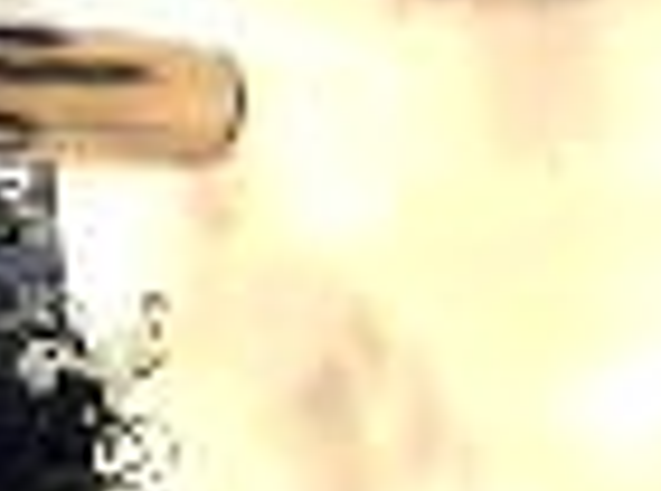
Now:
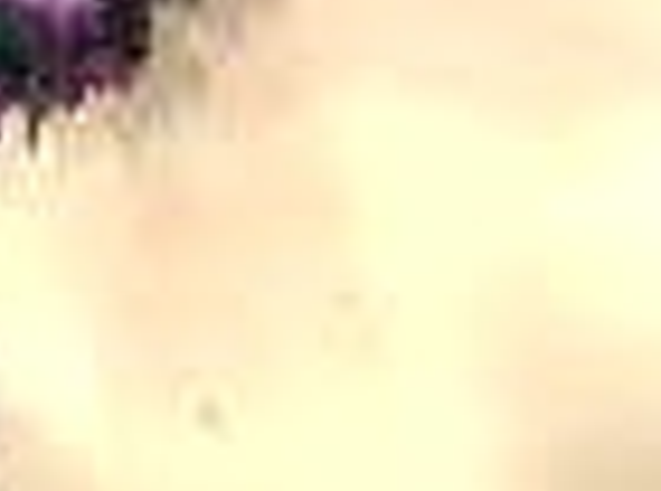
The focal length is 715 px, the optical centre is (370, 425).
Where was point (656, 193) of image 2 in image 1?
out of view
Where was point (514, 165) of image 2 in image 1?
out of view
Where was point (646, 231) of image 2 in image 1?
out of view
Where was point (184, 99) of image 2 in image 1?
out of view
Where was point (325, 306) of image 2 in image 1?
out of view
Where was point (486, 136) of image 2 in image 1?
out of view
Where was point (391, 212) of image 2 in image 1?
out of view
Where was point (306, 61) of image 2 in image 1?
out of view
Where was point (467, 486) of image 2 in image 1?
out of view
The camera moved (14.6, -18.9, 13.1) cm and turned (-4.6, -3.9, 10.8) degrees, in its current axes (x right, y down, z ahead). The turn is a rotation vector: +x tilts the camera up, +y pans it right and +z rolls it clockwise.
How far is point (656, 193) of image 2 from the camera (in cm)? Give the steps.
Match in image 1: out of view, so can't triangulate
Depth ~ 10.9 cm
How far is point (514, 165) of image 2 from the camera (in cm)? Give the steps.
Match in image 1: out of view, so can't triangulate
Depth ~ 12.5 cm
